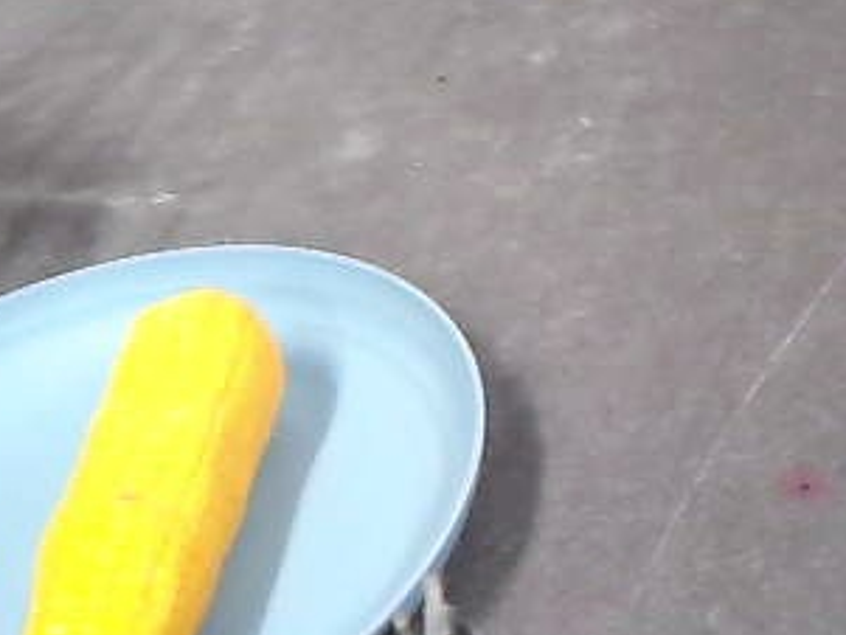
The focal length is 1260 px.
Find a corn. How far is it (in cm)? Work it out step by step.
Location: (144, 521)
Edge pixels: (69, 488), (227, 546)
Apparent size = √((227 - 69)² + (546 - 488)²) = 168 px
Physical size ≈ 3.7 cm
Depth = focal length · physical size / apparent size = 1260 · 3.7 / 168 = 27.8 cm
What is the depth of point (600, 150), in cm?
42.6
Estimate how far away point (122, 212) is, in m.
0.462
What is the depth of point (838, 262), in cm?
34.7
